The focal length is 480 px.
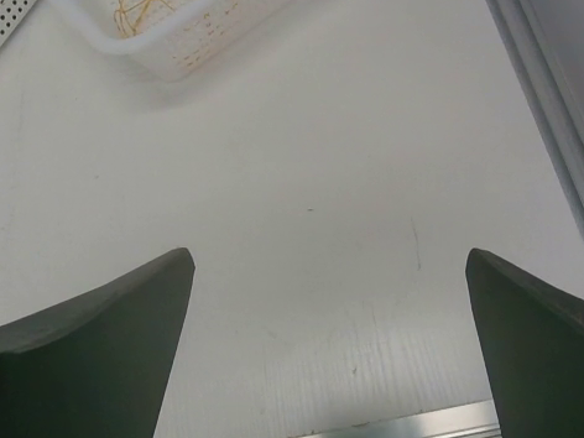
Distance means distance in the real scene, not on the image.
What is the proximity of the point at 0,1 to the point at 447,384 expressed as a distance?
58.0cm

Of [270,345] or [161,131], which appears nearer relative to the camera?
[270,345]

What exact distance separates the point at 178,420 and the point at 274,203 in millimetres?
194

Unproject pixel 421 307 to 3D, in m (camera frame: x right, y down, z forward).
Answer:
(0.106, 0.072, 0.388)

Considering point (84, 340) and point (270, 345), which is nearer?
point (84, 340)

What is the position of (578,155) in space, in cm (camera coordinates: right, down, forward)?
(27.0, -6.0, 43.2)

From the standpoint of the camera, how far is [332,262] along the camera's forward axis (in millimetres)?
414

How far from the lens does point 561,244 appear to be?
389 mm

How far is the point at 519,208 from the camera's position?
406 mm

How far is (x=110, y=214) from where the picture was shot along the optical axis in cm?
46.4

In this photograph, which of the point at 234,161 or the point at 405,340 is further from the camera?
the point at 234,161

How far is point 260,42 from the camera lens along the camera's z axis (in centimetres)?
51.4

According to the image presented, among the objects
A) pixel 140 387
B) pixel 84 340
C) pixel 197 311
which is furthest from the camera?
pixel 197 311

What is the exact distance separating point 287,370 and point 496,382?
28.5 centimetres

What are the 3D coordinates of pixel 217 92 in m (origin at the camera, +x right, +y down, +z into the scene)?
(-0.076, -0.130, 0.498)

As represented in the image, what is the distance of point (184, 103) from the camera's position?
49.9cm

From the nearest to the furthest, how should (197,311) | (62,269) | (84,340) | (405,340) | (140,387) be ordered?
(84,340) → (140,387) → (405,340) → (197,311) → (62,269)

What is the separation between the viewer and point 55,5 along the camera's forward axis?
1.423 feet

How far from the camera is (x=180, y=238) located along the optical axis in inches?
17.49

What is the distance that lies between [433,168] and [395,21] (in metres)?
0.179

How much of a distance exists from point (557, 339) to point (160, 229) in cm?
40.2

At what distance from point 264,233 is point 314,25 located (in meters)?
0.240

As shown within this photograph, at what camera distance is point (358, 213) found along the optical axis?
0.426 m
